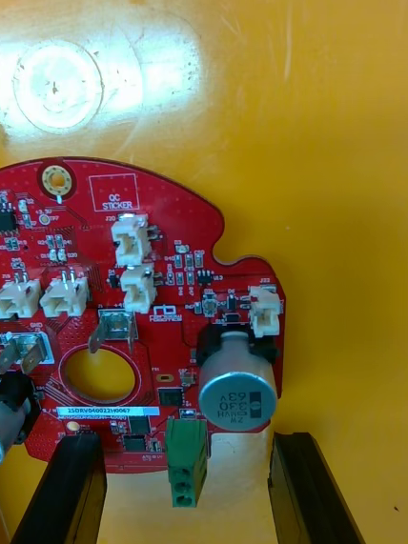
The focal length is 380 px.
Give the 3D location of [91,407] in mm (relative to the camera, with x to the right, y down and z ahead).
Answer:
(-30, 36, 100)

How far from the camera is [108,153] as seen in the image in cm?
8.7

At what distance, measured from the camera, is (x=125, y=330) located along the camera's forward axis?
8.7 centimetres

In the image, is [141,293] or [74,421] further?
[74,421]

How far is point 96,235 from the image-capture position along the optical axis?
0.078 meters

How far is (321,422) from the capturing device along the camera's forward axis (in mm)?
105

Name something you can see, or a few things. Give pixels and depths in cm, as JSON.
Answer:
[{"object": "round red circuit board", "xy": [113, 306], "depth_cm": 8.5}, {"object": "grey capacitor", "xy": [236, 392], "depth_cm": 7.5}, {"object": "white strip", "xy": [108, 412], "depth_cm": 10.0}]

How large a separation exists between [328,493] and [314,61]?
3.63 inches

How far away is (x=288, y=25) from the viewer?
0.078 m

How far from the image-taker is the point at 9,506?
4.74 inches

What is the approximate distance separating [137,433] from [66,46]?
3.85 inches

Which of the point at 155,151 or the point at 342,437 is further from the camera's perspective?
the point at 342,437

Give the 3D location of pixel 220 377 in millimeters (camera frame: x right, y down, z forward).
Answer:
(3, 21, 74)

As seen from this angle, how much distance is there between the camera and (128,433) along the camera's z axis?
0.103m

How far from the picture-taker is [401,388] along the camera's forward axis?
101 mm

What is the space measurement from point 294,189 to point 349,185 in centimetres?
1.2

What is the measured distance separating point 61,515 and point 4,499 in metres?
0.062
